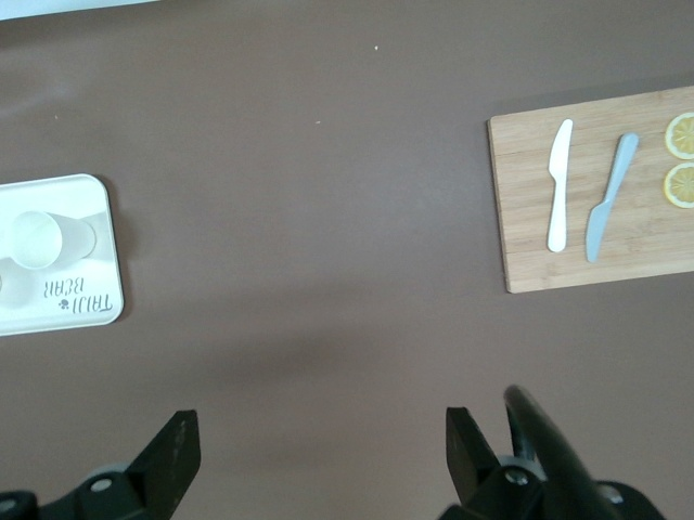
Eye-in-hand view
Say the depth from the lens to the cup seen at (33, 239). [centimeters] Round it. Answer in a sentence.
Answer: In this image, the depth of the cup seen at (33, 239) is roughly 56 centimeters.
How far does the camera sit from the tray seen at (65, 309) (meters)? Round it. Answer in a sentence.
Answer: Seen from the camera, the tray seen at (65, 309) lies at a depth of 0.62 meters.
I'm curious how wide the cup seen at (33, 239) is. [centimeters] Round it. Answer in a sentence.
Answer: The cup seen at (33, 239) has a width of 7 centimeters.
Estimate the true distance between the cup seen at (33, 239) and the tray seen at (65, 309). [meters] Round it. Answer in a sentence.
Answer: In the real scene, the cup seen at (33, 239) and the tray seen at (65, 309) are separated by 0.12 meters, point to point.
